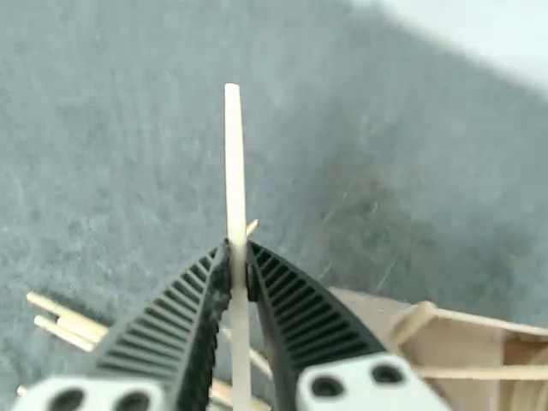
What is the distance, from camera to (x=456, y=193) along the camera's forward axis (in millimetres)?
351

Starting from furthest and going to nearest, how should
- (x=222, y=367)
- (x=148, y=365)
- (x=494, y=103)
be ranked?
1. (x=494, y=103)
2. (x=222, y=367)
3. (x=148, y=365)

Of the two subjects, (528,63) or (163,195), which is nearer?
(163,195)

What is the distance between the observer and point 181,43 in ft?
1.032

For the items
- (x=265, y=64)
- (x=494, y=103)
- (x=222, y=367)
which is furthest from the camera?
(x=494, y=103)

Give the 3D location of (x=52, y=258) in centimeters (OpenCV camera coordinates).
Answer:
(-15.6, 3.7, 27.4)

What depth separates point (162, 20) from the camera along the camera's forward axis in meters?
0.313

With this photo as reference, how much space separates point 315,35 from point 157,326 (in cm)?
31.4

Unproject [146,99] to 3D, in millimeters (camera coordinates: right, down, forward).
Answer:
(-99, -83, 303)

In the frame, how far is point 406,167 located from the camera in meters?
0.344

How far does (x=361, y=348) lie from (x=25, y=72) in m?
0.316

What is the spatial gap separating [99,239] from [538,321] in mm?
382

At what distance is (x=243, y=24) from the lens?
328 mm

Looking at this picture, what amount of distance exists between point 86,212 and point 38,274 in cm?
5.3

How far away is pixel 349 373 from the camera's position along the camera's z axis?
7.4 centimetres

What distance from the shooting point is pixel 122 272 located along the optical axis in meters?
0.283

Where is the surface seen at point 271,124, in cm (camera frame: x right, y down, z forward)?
(-0.1, -6.8, 32.2)

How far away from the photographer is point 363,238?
327 mm

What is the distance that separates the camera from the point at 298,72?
0.333 m

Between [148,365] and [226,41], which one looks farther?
[226,41]

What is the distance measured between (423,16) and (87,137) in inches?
11.91

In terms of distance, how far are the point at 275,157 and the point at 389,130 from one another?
0.355 ft

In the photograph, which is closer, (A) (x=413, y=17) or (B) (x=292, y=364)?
(B) (x=292, y=364)
